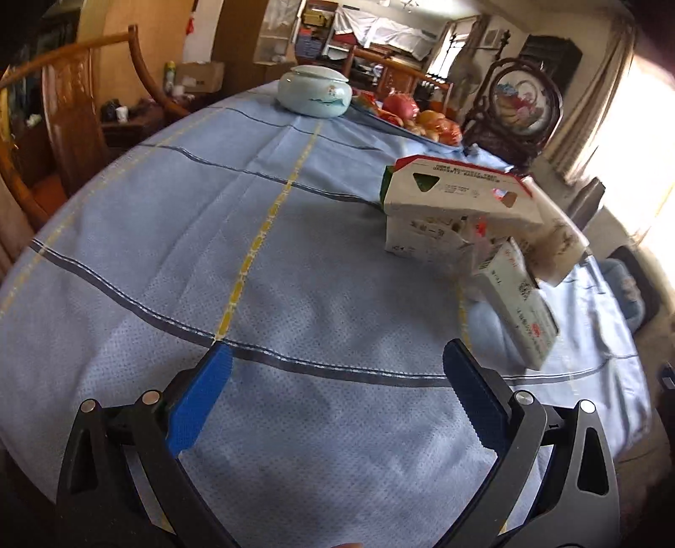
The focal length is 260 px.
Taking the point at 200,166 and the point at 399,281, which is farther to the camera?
the point at 200,166

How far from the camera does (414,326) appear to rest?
0.16 metres

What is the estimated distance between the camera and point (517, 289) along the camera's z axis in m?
0.15

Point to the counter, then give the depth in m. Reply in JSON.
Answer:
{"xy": [338, 261], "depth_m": 0.180}

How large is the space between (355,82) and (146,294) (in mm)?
4214

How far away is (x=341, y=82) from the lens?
384 millimetres

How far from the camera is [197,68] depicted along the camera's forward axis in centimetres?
140.2

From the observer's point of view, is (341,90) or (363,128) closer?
(341,90)

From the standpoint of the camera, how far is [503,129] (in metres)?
0.54

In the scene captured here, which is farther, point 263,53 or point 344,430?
point 263,53

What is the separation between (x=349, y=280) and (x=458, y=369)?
3.76 inches

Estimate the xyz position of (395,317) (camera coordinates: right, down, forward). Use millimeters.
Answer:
(37, 30, 162)

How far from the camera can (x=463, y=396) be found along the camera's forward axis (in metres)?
0.09

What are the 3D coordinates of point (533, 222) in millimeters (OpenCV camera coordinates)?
(148, -36, 155)

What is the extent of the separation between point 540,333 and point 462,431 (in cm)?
10.5

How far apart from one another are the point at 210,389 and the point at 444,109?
146.0 centimetres

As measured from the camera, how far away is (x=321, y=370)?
0.409ft

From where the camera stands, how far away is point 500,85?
1.500ft
